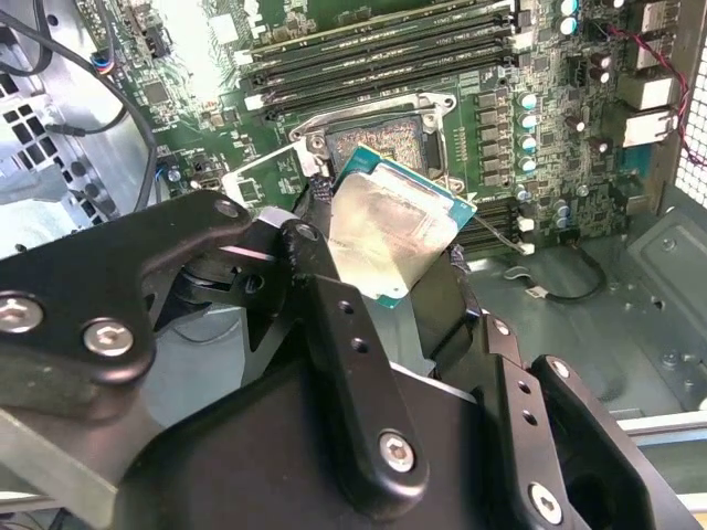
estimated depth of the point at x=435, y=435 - 7.7 cm
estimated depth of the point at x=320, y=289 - 8.8 cm
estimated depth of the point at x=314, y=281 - 9.1 cm
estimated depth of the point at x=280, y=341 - 9.3 cm
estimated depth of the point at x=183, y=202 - 9.7 cm
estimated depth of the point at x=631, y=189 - 27.4 cm
